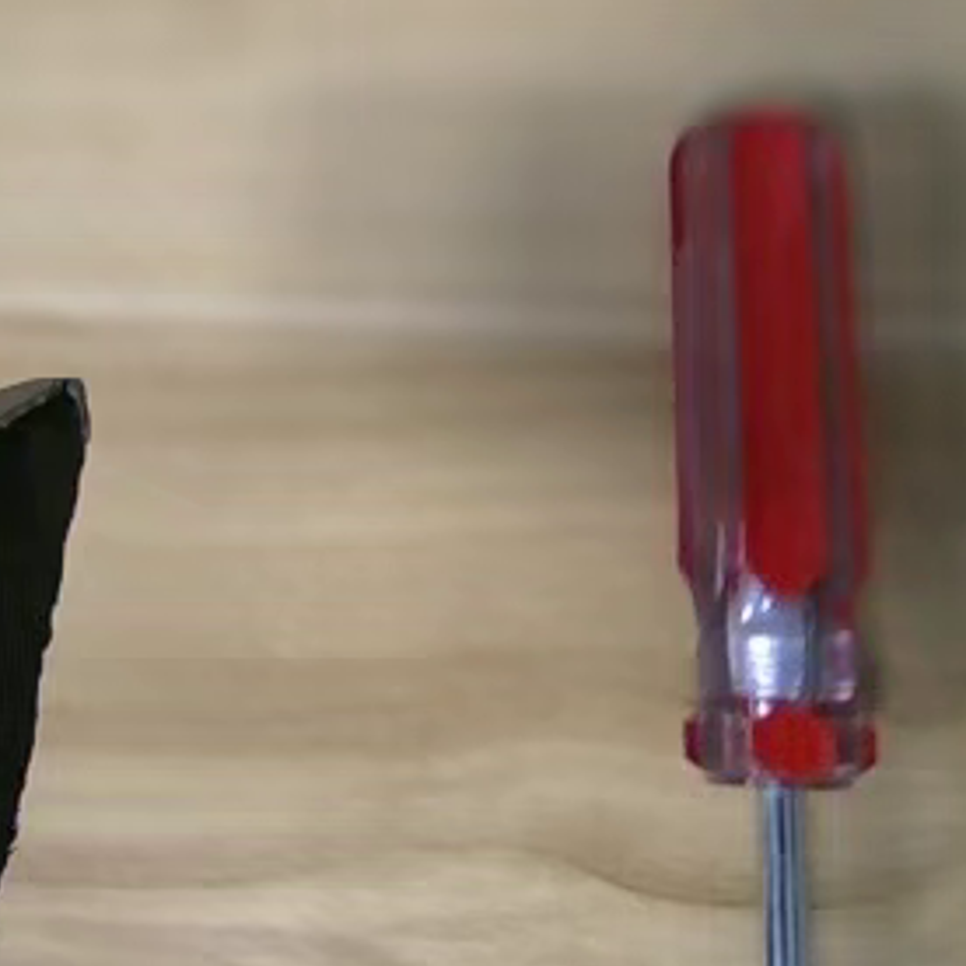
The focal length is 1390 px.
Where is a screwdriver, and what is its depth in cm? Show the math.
Location: (771, 547)
Edge pixels: (697, 624), (854, 618)
Apparent size = sqrt((854 - 697)**2 + (624 - 618)**2) = 157 px
True size ~ 2.0 cm
Depth = focal length * true size / apparent size = 1390 * 2.0 / 157 = 17.7 cm
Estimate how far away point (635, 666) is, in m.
0.183
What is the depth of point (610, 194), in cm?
20.2
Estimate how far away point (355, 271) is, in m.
0.201
